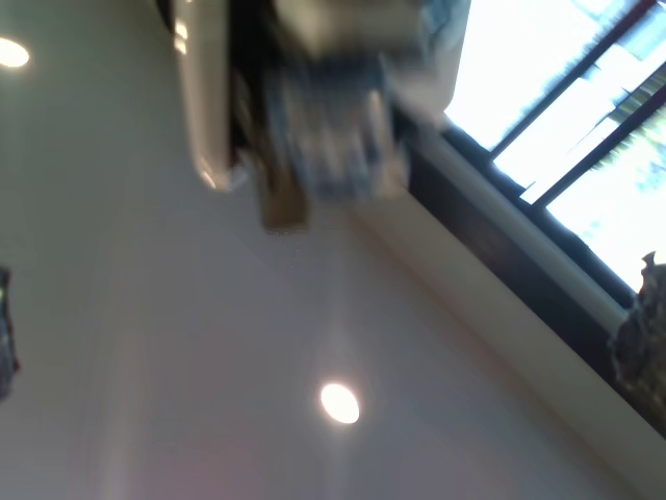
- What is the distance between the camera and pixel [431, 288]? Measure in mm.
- 3133mm.
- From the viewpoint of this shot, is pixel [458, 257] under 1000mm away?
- No.
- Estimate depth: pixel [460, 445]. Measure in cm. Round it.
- 247cm.
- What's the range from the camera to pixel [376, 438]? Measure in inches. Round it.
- 88in.
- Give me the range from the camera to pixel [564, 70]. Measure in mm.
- 2796mm.
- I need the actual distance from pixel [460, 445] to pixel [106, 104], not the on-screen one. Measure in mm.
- 1834mm.
